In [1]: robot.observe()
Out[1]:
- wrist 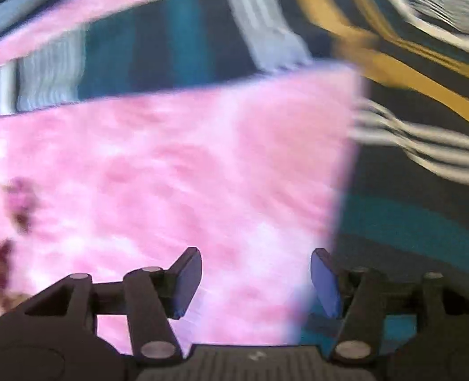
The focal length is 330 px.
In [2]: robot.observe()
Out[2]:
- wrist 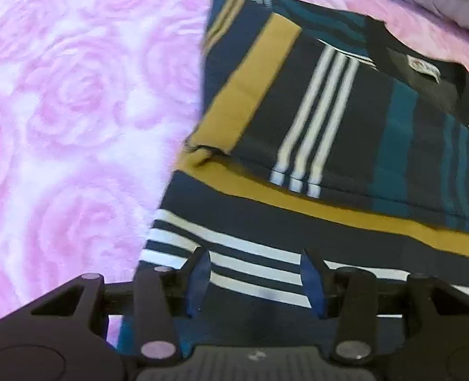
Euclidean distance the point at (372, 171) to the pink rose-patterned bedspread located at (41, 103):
28.3 cm
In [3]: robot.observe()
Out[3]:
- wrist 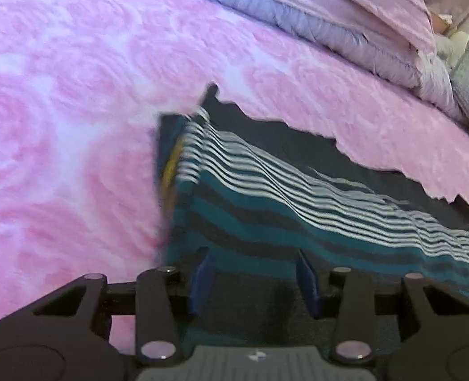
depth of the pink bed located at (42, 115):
22.7 cm
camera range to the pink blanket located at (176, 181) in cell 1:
21.6 cm
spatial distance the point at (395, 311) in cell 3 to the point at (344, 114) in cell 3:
45.3 cm
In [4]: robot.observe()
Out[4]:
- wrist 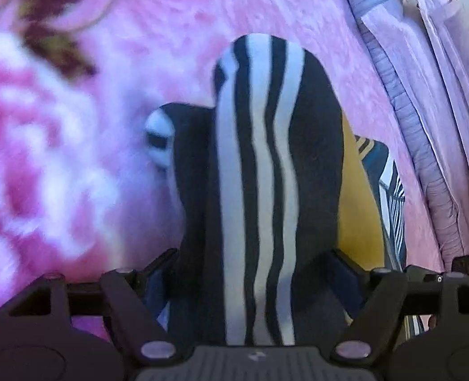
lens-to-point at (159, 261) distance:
12.2 cm
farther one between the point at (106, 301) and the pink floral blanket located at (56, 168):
the pink floral blanket located at (56, 168)
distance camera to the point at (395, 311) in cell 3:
8.7 cm
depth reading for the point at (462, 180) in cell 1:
18.0 cm
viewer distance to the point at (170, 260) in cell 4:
12.7 cm
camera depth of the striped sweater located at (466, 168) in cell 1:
18.3 cm
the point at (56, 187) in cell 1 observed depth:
22.2 cm
